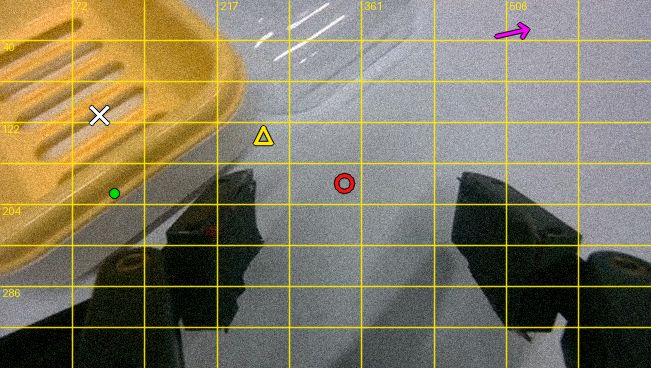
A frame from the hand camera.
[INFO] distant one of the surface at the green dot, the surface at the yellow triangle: The surface at the yellow triangle
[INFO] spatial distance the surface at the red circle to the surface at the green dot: 94 mm
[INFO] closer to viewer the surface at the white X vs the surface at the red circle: The surface at the red circle
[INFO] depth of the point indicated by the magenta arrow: 191 mm
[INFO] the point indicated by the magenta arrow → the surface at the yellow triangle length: 163 mm
